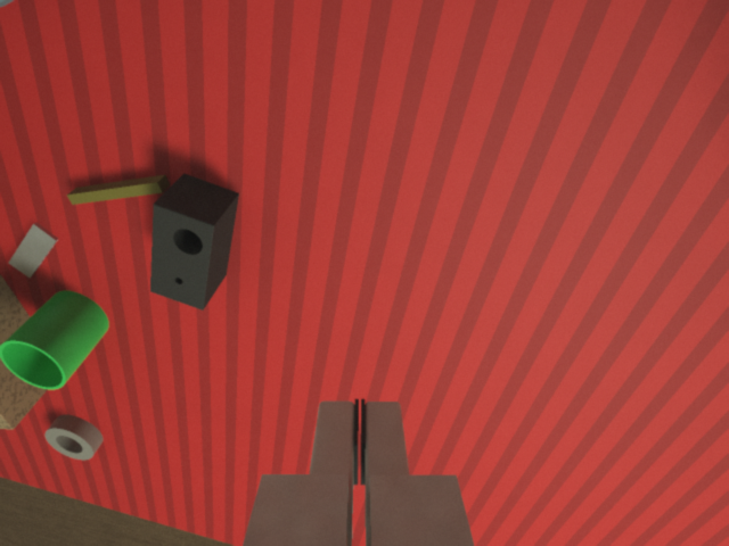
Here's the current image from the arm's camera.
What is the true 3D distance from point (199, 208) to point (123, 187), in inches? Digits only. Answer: 2.8
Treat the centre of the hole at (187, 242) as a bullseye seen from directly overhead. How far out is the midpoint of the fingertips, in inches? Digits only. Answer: 6.3
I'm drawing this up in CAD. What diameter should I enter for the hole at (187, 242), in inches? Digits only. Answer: 0.8
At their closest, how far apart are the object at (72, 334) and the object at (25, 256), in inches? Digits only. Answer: 0.9
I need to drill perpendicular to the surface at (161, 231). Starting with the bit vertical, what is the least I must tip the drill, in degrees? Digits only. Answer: 0
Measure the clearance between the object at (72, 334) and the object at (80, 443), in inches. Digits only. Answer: 5.9
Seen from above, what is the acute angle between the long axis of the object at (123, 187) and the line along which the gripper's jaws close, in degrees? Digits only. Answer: 14
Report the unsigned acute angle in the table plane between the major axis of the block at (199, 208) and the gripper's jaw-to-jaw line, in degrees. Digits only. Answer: 74
